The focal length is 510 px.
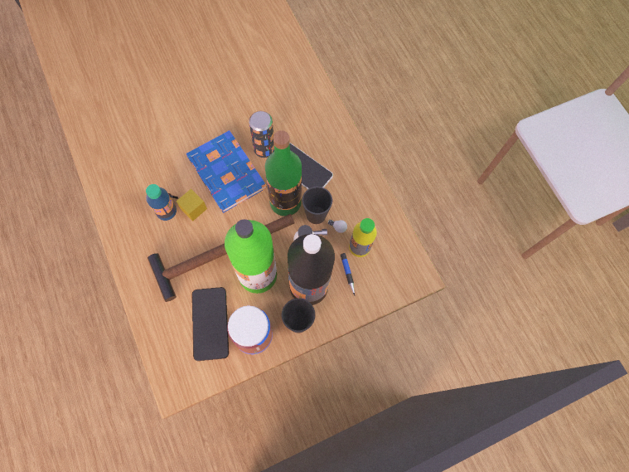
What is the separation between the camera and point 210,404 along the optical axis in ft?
6.44

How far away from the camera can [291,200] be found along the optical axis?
1.14 m

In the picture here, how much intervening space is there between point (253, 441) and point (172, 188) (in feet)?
3.70

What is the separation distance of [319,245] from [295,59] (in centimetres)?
70.1

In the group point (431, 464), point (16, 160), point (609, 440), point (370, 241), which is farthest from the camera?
point (16, 160)

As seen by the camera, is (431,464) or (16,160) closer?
(431,464)

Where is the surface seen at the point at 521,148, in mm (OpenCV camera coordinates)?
(956, -406, 2373)

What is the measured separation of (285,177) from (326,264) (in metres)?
0.22

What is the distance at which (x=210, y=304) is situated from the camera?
3.727 feet

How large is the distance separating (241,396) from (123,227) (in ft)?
3.35

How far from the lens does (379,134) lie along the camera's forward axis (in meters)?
2.38

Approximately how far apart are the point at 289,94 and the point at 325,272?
59.9 cm

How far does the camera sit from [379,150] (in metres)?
2.35

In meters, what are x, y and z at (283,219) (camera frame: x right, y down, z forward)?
(-0.073, -0.039, 1.189)

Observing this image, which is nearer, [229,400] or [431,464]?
[431,464]

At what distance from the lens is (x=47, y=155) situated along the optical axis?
7.525 ft

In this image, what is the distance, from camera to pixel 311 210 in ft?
4.01

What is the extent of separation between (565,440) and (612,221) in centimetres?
96.2

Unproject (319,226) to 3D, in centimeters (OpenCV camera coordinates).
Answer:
(1.2, -2.4, 121.3)

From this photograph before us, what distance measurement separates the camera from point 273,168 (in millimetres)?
1026

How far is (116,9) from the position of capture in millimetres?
1408

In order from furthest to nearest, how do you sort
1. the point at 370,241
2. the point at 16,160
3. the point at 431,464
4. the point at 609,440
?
the point at 16,160, the point at 609,440, the point at 370,241, the point at 431,464
